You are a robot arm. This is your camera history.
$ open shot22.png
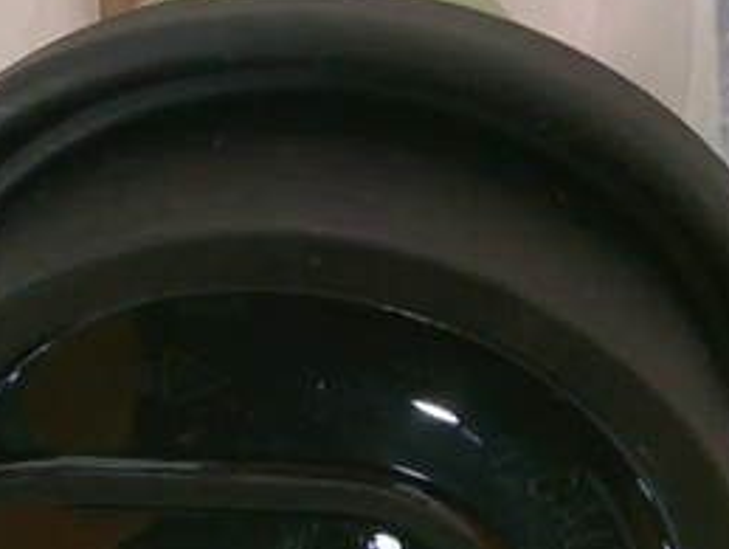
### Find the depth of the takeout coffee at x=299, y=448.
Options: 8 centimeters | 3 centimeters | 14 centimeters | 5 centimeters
8 centimeters

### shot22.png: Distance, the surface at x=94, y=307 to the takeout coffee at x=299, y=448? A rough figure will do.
2 centimeters

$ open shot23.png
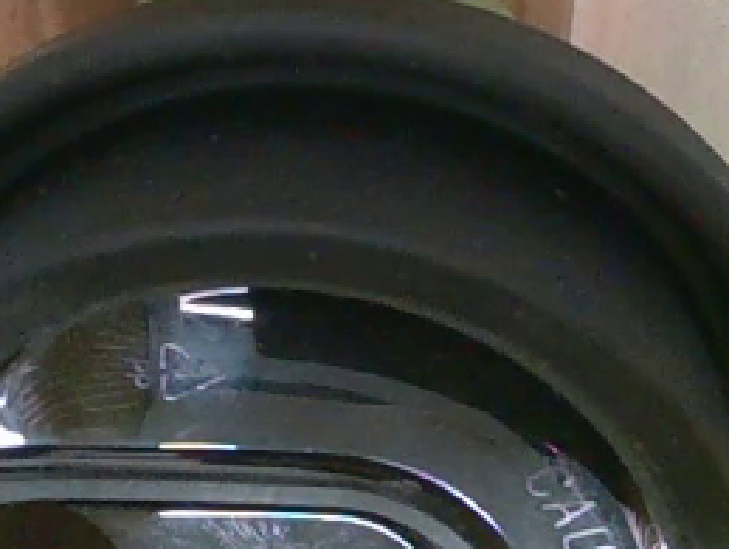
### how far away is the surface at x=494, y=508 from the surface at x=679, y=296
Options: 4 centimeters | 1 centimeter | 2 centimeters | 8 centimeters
2 centimeters

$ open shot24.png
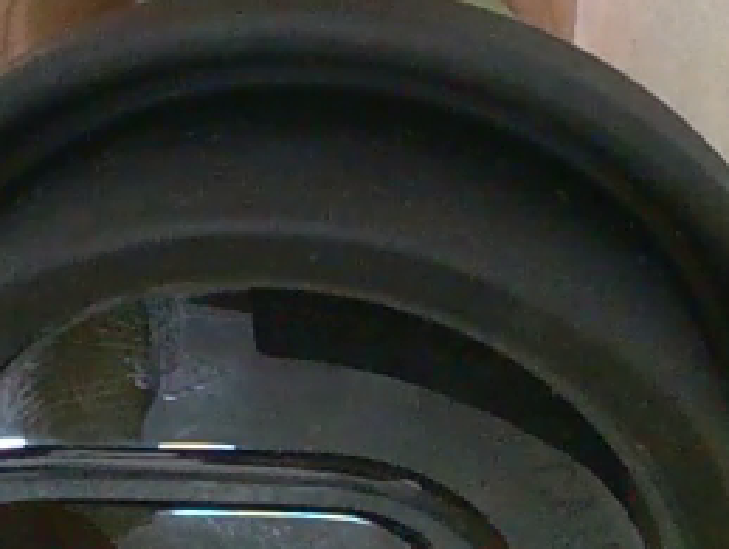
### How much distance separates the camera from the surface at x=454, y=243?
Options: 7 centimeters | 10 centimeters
7 centimeters

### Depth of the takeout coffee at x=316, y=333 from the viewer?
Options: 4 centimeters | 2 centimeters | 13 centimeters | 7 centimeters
7 centimeters

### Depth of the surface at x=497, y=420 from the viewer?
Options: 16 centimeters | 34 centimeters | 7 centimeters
7 centimeters

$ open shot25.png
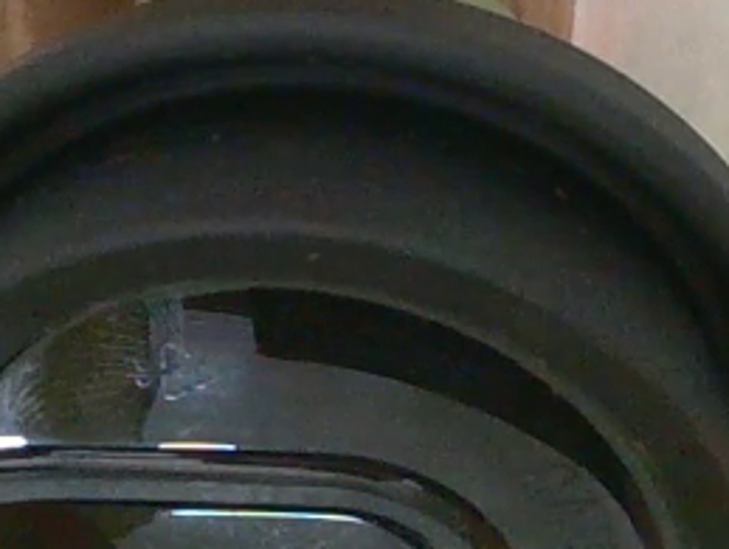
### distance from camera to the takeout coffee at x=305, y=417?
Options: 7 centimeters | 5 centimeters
7 centimeters

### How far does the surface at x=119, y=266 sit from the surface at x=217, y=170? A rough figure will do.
1 centimeter

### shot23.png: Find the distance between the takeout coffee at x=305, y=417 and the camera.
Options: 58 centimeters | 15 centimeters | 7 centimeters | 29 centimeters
7 centimeters

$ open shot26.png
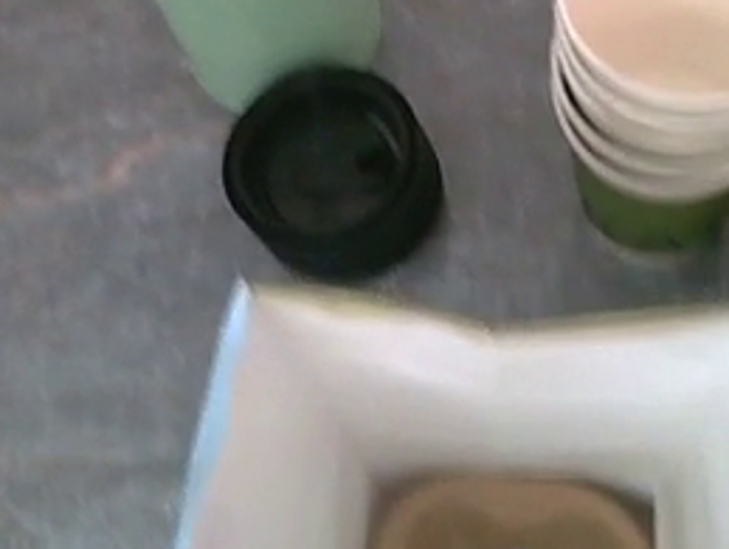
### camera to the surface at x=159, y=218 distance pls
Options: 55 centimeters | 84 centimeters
55 centimeters

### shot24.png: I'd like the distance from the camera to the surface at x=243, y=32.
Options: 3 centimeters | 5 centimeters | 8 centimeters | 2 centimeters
8 centimeters

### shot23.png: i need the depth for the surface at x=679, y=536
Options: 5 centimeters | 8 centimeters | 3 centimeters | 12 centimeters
8 centimeters

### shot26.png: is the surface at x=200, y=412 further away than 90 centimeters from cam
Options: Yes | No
No

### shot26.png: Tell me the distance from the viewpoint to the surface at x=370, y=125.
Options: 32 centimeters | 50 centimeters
50 centimeters

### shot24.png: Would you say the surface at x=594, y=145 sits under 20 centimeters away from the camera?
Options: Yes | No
Yes

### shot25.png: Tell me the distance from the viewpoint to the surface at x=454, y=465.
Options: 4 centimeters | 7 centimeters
7 centimeters

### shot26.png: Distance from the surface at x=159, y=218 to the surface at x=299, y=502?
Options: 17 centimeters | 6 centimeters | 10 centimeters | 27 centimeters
27 centimeters

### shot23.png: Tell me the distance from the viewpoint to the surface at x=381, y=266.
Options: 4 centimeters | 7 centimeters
7 centimeters

